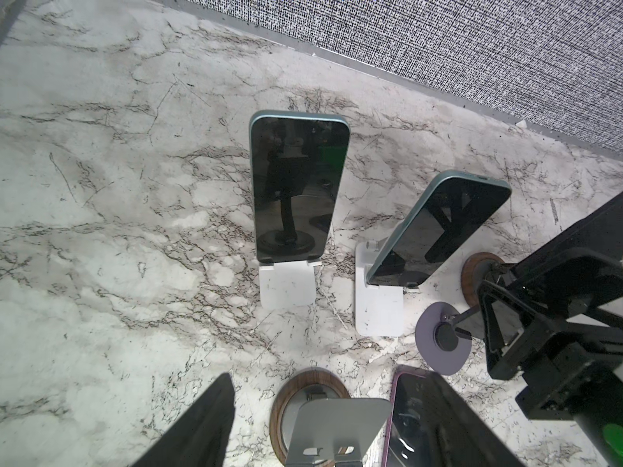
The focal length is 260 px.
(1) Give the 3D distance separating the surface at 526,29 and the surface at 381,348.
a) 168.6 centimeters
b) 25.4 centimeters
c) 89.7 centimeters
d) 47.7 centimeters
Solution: d) 47.7 centimeters
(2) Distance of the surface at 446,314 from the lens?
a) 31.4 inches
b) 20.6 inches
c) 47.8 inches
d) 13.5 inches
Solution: d) 13.5 inches
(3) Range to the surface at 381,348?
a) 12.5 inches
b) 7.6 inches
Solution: a) 12.5 inches
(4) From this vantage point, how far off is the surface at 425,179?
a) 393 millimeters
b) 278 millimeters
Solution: a) 393 millimeters
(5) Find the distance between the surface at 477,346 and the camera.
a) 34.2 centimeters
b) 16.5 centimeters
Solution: a) 34.2 centimeters
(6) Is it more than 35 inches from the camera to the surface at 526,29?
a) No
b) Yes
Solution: a) No
